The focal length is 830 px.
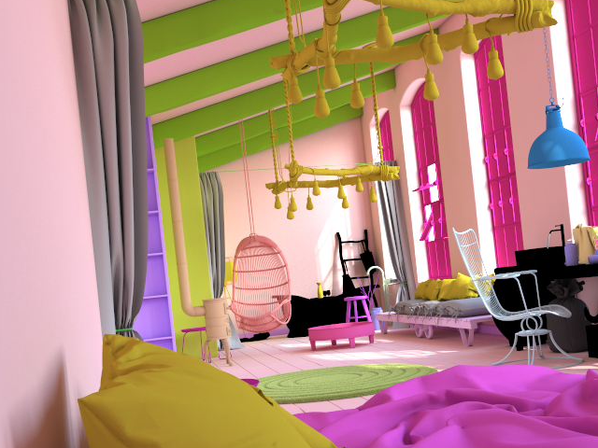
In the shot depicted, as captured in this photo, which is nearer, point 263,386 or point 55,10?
point 55,10

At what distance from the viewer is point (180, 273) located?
1000 cm

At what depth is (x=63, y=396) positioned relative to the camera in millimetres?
2286

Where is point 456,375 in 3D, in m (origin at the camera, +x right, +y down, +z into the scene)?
(0.64, 0.61, 3.30)

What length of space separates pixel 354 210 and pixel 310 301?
2.40 m

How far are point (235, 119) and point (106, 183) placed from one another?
6.16 m

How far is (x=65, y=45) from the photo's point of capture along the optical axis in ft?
13.8

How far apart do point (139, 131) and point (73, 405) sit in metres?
2.55

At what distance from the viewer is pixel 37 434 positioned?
5.69 ft

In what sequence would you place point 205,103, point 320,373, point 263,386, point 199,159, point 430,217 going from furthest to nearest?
point 199,159 > point 430,217 > point 205,103 > point 320,373 > point 263,386

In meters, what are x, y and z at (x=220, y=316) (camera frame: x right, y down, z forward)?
(-0.95, 1.12, 9.95)

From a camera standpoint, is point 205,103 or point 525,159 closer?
point 525,159

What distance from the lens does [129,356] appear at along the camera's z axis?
200 cm

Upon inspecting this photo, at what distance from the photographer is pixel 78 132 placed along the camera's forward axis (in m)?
4.40

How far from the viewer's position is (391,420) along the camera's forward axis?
9.49ft

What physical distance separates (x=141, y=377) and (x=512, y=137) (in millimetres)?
8371

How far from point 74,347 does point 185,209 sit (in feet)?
28.8

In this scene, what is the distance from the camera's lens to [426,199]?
13014 mm

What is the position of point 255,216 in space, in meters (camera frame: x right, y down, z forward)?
(-0.78, -0.14, 14.99)

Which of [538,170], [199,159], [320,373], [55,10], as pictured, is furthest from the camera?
[199,159]

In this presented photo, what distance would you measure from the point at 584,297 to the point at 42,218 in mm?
6862

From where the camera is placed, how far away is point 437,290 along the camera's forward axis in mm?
11020

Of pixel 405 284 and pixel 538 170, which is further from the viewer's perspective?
pixel 405 284
